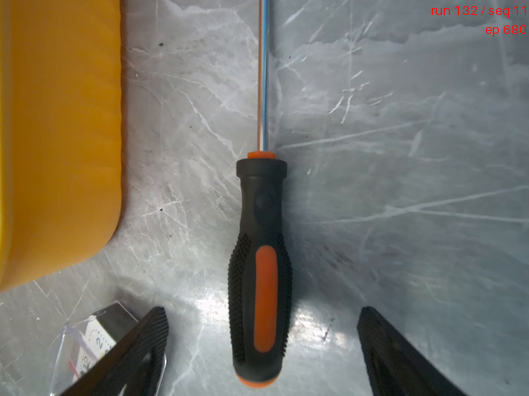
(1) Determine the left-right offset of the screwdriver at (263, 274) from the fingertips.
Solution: 1mm to the left
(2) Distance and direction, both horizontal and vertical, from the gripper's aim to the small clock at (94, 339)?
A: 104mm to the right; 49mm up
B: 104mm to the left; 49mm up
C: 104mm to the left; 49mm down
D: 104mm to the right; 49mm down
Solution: C
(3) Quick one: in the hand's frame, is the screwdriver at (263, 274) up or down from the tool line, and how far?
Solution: 14mm up
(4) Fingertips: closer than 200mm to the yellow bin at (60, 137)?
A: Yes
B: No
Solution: A
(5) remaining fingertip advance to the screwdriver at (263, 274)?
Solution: 10mm
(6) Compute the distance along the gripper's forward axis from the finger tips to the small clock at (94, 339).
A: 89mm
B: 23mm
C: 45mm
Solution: B
